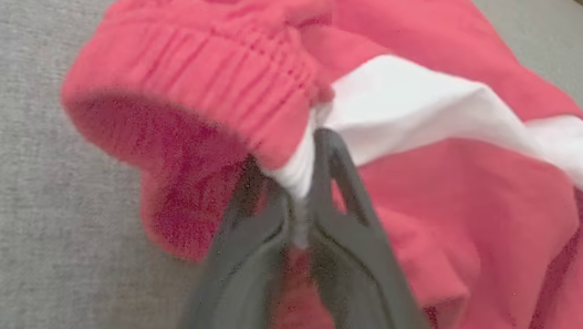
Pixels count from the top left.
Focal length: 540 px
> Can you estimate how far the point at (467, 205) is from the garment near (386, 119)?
approx 4 cm
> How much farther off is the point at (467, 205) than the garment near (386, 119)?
The gap is 2 cm.
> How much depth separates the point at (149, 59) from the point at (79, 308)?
5 cm more distance.
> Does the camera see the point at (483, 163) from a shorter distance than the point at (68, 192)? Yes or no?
yes
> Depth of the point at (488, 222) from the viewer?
Roughly 14 cm.
